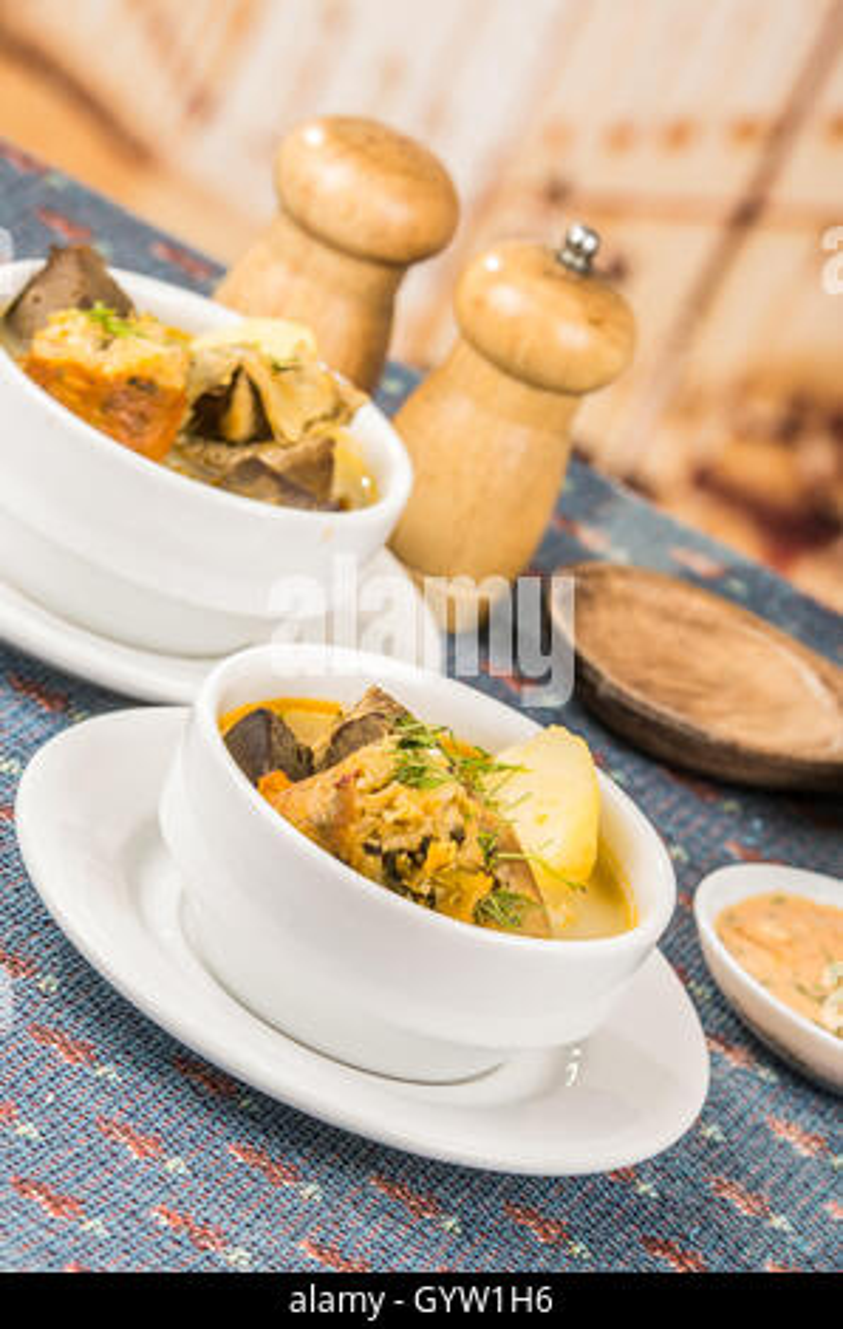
| longest extent of the small white dish near (182, 999) | 7 inches. |
| measured depth of the white ceramic bowl near (366, 928) | 21 inches. |
| the wooden pepper grinder near (504, 411)_width | 2 inches. |
| distance from camera to the small white dish near (182, 999) | 22 inches. |
